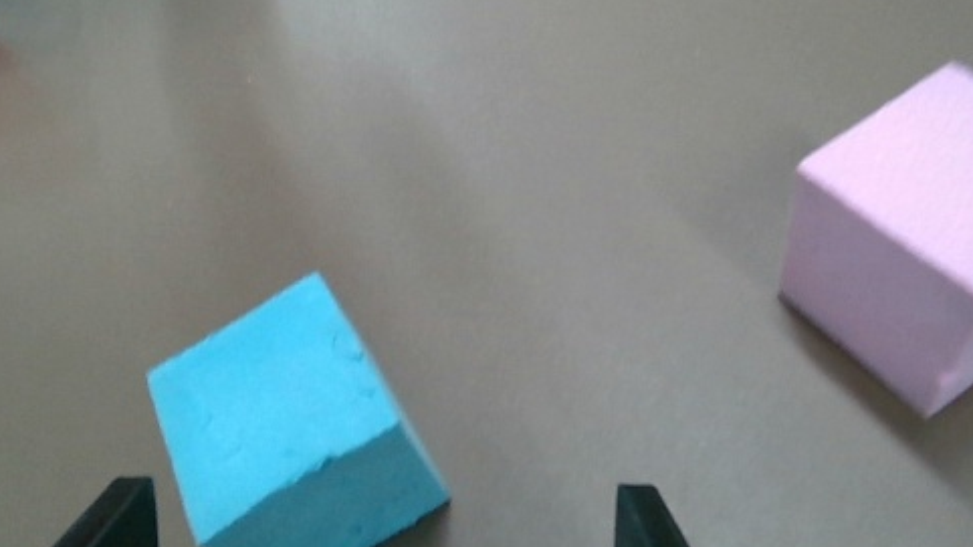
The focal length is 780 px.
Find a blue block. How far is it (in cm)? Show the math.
Position in the image: (299, 459)
Opposite edges: (185, 506), (386, 386)
Apparent size = sqrt((386 - 185)^2 + (506 - 386)^2) = 234 px
True size: about 6.2 cm
Distance = focal length * true size / apparent size = 780 * 6.2 / 234 = 20.7 cm
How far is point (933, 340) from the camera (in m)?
0.21
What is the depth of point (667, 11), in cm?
37.1
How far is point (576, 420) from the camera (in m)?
0.26
